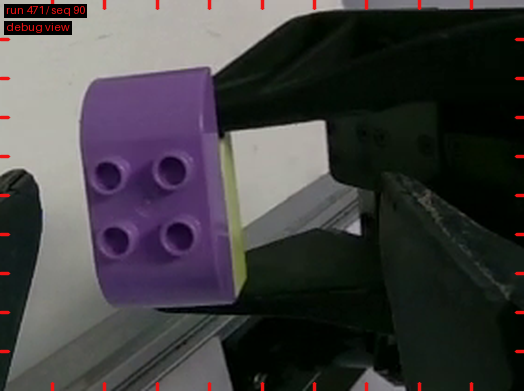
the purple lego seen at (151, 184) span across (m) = 0.03
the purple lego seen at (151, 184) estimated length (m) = 0.06
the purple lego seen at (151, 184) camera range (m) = 0.18
